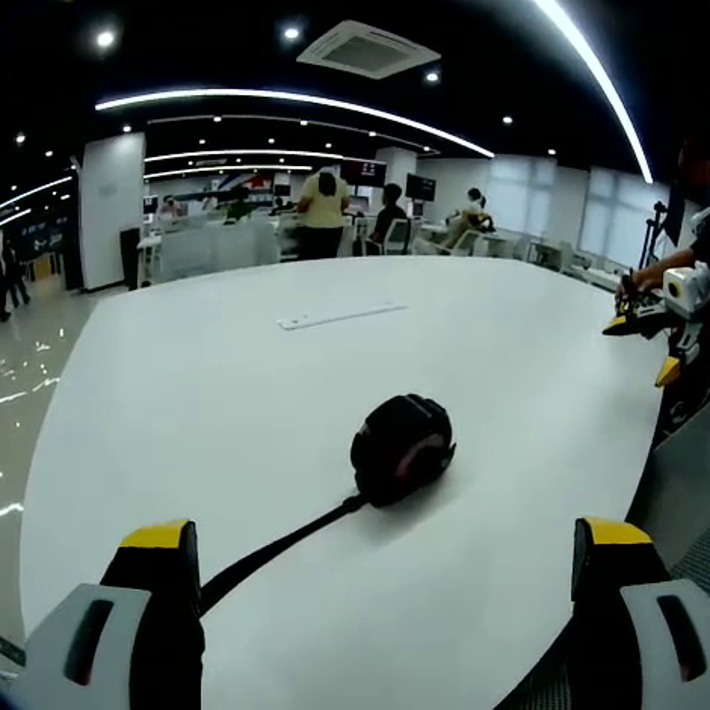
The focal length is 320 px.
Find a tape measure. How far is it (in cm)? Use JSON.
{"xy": [402, 446], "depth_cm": 23.1}
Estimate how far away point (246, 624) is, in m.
0.143
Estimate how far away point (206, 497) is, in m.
0.227
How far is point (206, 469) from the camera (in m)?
0.255
